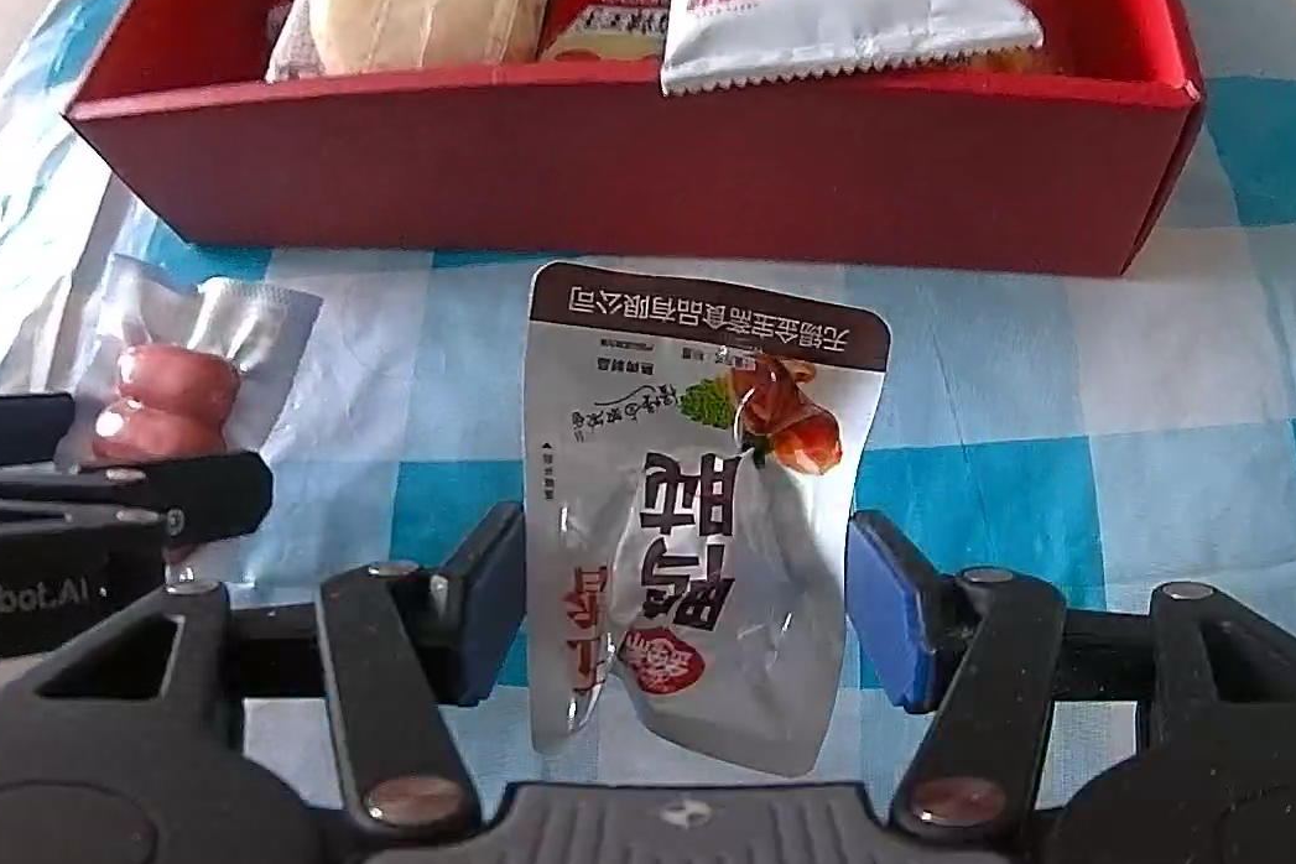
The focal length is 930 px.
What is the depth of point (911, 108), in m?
0.173
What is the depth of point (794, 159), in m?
0.193
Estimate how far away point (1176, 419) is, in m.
0.198
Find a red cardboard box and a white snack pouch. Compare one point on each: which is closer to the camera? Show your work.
Red cardboard box: pixel (947, 165), depth: about 18.7 cm
White snack pouch: pixel (699, 422), depth: about 14.9 cm
Comparison: 14.9 < 18.7
Closer: white snack pouch
